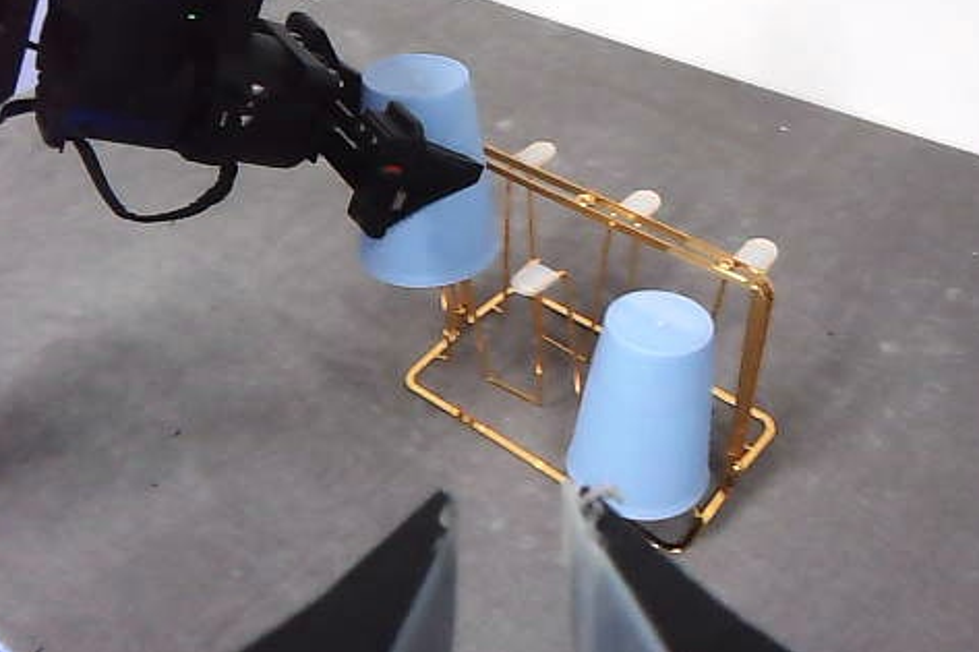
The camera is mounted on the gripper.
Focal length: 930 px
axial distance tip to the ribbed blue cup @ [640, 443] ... 323 mm.
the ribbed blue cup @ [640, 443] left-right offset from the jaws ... 59 mm to the right.
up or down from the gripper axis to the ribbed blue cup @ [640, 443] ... Down.
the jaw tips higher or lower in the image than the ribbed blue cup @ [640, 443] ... Lower.
